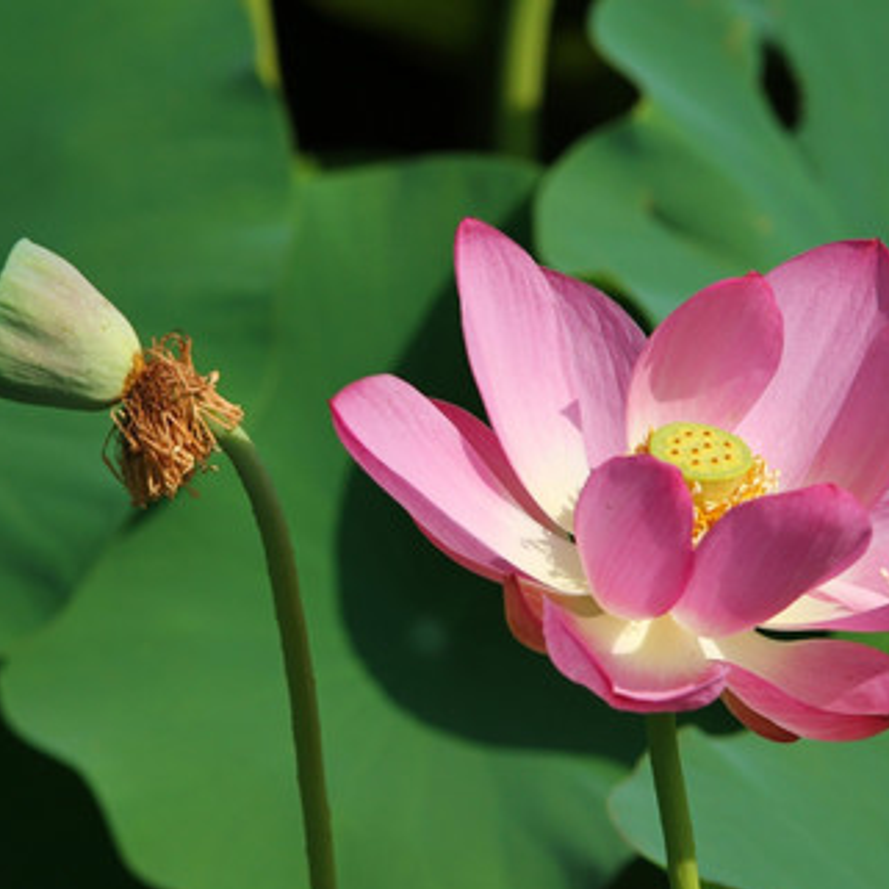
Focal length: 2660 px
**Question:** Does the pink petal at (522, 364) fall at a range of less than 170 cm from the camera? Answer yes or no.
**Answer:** yes

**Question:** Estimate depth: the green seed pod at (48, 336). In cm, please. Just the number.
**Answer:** 64.7

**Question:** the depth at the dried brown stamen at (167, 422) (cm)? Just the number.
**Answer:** 66.5

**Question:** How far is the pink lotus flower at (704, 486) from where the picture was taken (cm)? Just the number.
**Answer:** 73.8

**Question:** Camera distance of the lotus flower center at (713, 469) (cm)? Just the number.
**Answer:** 73.5

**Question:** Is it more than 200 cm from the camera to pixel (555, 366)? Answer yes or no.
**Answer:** no

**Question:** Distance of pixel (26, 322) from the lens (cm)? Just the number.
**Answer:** 64.6

